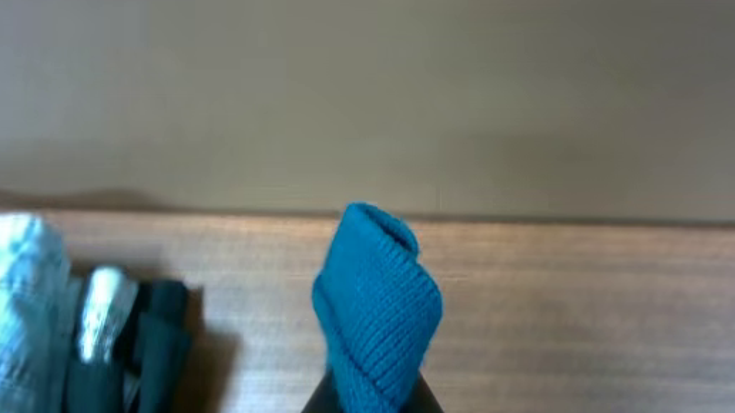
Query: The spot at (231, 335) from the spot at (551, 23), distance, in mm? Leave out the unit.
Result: 247
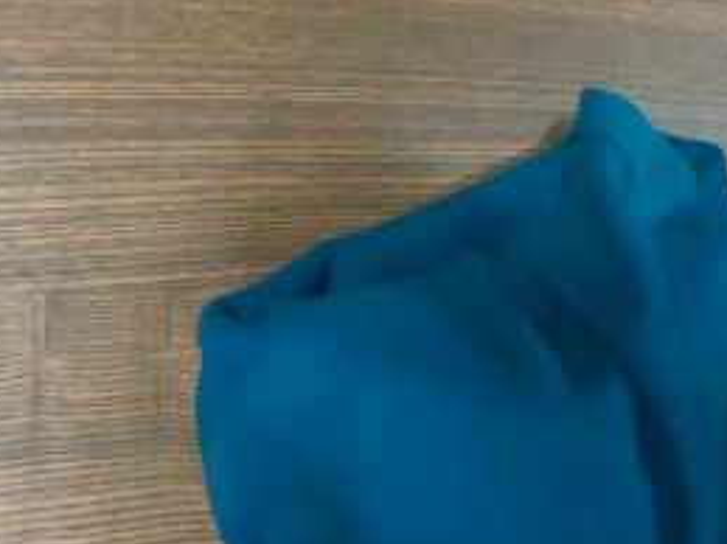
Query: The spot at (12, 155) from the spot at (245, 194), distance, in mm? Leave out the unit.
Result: 74
